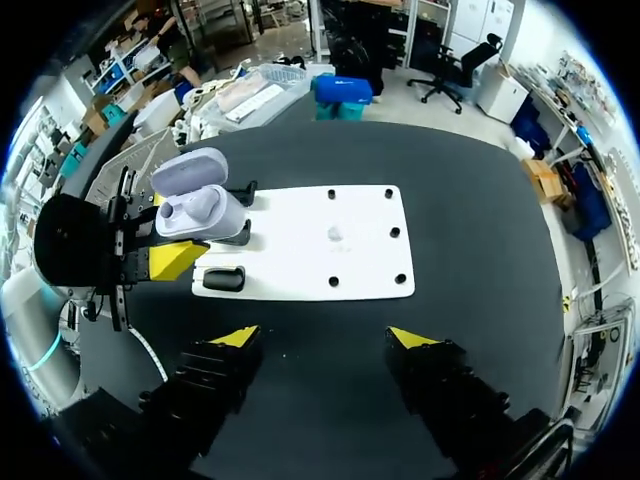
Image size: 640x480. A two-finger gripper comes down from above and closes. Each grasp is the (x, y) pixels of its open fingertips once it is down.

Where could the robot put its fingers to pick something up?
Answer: [[228, 263], [228, 301]]

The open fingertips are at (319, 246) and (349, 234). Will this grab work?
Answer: Yes

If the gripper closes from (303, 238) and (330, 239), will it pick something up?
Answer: No

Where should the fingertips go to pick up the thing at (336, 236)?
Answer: [[320, 240], [349, 239]]

